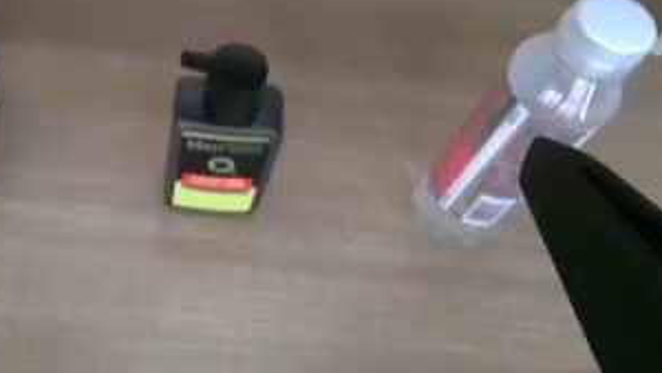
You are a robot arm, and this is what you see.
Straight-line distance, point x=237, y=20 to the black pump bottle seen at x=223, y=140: 20.6 cm.
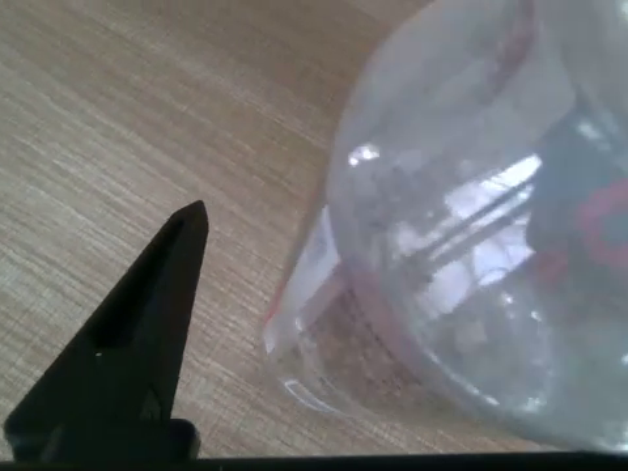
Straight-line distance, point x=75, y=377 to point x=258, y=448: 11.9 cm.
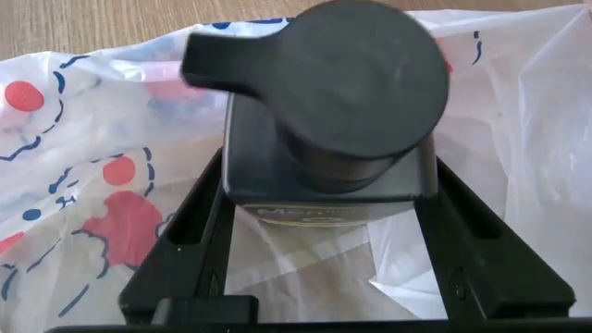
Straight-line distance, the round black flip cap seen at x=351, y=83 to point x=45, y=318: 19.2 cm.
